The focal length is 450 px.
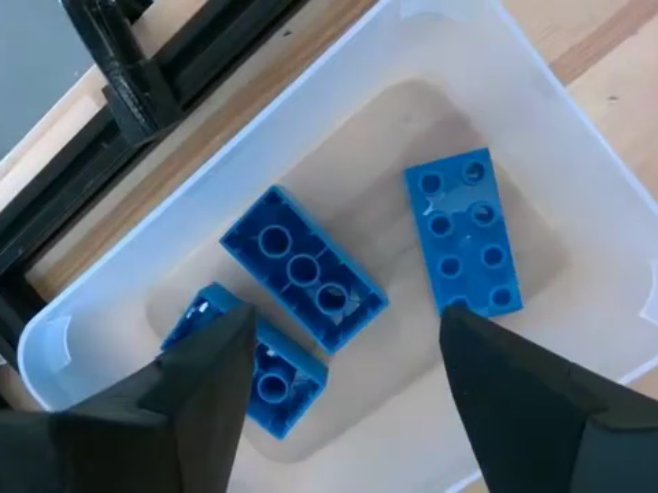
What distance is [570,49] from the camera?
179 mm

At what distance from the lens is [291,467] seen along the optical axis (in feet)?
0.697

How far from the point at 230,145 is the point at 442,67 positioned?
0.104 metres

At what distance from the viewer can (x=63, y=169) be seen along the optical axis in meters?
0.184

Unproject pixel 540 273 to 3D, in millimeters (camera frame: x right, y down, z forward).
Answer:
(90, 11, 191)

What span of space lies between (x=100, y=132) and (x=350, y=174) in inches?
4.16

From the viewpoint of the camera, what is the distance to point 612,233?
186mm

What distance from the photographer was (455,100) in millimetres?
185

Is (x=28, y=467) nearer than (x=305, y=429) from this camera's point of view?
Yes

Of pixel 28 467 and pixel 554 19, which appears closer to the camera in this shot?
pixel 28 467

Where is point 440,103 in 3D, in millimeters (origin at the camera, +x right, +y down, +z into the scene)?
(46, -59, 185)

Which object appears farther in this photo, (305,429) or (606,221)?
(305,429)

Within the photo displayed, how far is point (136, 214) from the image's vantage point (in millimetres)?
200

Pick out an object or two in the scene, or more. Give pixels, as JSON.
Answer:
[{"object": "clear tray", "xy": [642, 296]}]

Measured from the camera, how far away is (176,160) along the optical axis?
0.641ft

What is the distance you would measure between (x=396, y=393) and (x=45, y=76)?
22.1cm

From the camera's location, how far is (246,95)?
18.9 centimetres

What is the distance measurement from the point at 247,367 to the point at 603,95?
0.176 m
